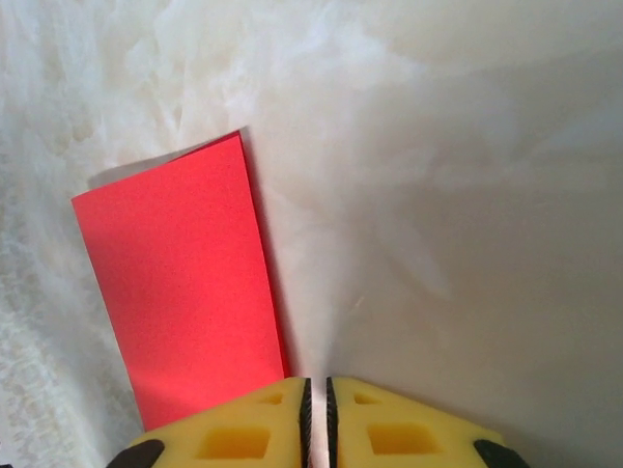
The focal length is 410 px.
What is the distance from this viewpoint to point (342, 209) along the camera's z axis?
8.4cm

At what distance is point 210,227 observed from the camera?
0.110 metres

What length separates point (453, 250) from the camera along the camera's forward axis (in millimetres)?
70

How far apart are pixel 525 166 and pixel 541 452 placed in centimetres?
4.7

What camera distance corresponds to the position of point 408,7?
0.219 ft

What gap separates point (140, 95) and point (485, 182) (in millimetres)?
106

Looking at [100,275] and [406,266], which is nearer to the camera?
[406,266]

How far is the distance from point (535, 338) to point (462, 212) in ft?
0.076

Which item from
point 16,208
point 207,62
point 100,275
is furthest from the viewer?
point 16,208

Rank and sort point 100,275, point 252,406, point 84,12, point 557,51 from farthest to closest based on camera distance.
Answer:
point 100,275 → point 84,12 → point 252,406 → point 557,51

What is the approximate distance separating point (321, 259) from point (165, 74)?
7.1 centimetres

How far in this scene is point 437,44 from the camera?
0.065 metres

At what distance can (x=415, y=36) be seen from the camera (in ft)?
0.220

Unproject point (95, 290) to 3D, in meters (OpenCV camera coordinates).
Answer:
(-0.097, 0.025, 0.183)

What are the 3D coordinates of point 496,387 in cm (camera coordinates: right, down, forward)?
(3.2, 2.7, 6.9)

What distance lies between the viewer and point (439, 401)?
0.077 m

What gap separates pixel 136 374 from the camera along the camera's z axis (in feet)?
0.535

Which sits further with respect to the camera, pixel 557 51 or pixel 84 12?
pixel 84 12

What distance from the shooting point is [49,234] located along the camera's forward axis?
0.211m

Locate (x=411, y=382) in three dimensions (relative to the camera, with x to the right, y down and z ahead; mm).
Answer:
(20, 30, 81)

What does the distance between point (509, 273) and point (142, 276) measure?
11.9cm

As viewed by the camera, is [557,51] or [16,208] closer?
[557,51]

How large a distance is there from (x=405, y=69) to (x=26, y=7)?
179mm
